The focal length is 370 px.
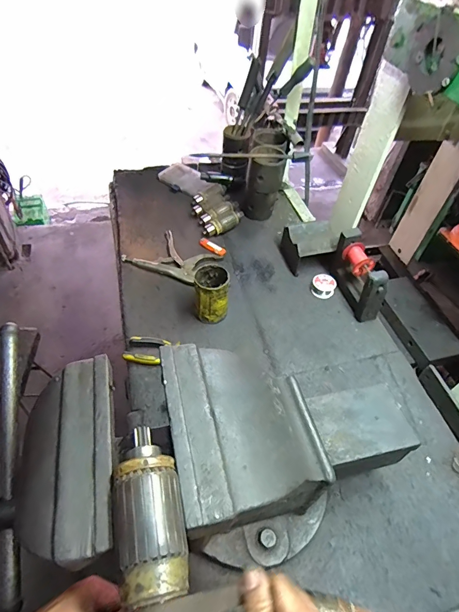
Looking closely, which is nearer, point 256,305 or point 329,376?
point 329,376

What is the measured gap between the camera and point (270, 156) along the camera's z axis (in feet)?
2.843

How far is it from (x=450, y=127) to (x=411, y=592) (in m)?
1.115

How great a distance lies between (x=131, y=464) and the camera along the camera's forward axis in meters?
0.327

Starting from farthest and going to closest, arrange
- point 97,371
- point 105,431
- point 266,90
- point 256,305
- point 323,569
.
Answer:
point 266,90, point 256,305, point 323,569, point 97,371, point 105,431

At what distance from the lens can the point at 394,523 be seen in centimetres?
58.7

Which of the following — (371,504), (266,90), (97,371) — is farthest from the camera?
(266,90)

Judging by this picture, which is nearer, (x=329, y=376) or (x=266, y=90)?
(x=329, y=376)

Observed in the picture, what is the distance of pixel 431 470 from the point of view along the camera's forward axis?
64.8 centimetres

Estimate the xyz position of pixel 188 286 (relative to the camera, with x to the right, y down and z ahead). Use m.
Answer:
(-0.100, -0.047, 0.893)

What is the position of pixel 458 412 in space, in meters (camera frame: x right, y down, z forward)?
(0.422, 0.197, 0.673)

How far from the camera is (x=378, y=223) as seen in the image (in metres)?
2.501

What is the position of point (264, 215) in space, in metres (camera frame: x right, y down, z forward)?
(0.104, -0.267, 1.077)

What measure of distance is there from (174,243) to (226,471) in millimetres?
721

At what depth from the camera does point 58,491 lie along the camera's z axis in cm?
33.9

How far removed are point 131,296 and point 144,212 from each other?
1.167 feet

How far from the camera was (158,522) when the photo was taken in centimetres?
29.9

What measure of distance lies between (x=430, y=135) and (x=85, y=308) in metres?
1.624

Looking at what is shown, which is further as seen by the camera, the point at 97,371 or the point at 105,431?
the point at 97,371

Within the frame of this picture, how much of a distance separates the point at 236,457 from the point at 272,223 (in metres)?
0.818

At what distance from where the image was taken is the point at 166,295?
34.60 inches

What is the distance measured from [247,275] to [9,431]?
0.606m

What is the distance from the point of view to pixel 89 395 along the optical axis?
1.307 feet
